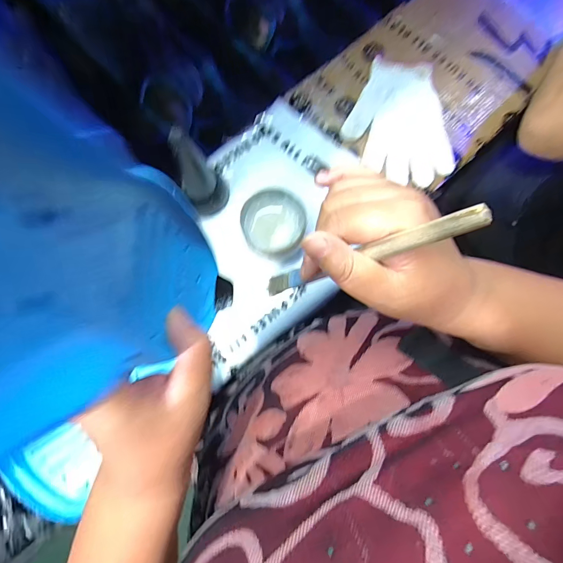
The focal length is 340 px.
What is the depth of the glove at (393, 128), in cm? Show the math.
Endpoints: (398, 63), (398, 183)
Actual span ~ 17.5 cm
Span in the image = 183 - 63 = 120 px
Distance = focal length * actual span / span in the image = 340 * 17.5 / 120 = 49.6 cm
